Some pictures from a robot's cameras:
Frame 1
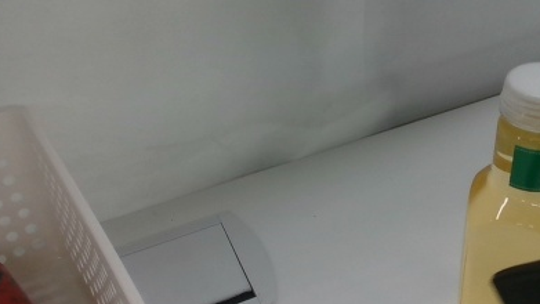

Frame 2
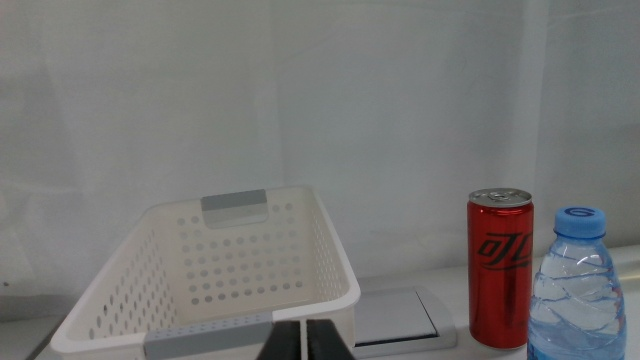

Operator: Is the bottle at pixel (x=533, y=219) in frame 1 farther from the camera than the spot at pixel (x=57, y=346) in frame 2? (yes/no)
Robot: Yes
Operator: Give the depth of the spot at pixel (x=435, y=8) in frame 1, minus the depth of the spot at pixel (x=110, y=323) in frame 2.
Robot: 22.4 centimetres
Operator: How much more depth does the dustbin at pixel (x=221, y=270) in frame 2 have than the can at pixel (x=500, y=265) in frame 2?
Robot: 11.6 centimetres
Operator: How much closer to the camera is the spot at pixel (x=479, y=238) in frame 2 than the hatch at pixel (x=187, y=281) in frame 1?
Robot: 9.6 centimetres
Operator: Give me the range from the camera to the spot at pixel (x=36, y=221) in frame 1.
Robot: 49.0 centimetres
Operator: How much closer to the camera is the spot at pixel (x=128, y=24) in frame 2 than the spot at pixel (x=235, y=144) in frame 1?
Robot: 9.2 centimetres
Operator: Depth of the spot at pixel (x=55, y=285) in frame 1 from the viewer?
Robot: 49.4 centimetres
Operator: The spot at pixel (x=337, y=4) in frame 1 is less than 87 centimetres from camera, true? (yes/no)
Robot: Yes
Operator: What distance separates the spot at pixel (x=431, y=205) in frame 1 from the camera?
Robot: 53.8 centimetres
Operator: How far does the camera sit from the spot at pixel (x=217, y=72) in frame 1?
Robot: 52.1 centimetres
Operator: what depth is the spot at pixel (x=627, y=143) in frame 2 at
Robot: 56.2 centimetres
